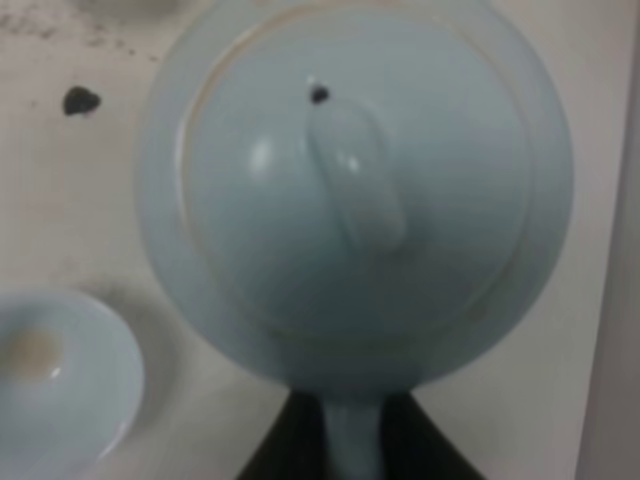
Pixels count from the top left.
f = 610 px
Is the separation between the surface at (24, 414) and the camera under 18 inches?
yes
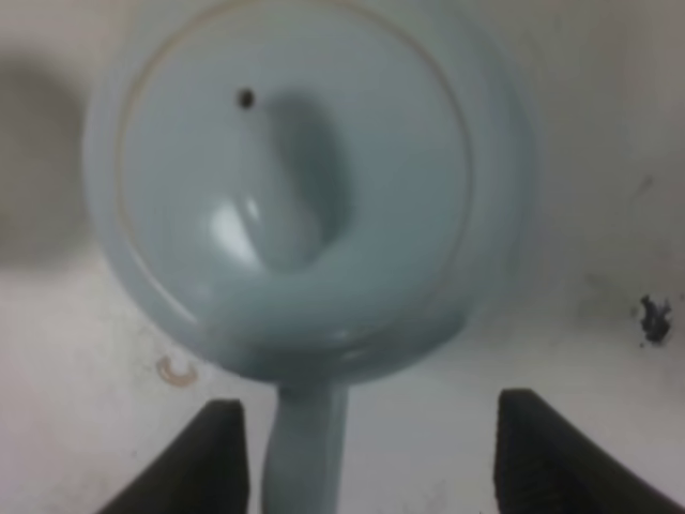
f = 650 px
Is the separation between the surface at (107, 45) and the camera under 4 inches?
no
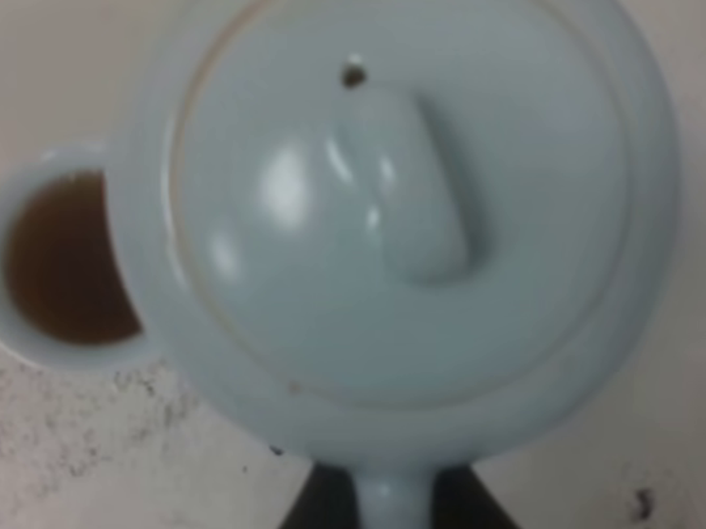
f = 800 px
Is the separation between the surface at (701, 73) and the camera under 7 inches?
no
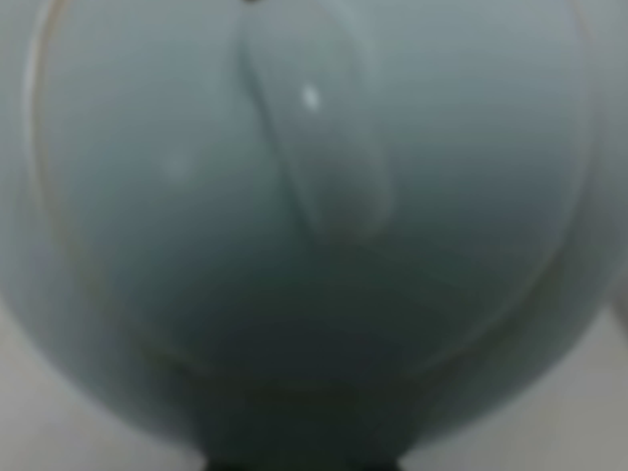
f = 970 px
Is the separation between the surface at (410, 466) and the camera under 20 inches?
yes
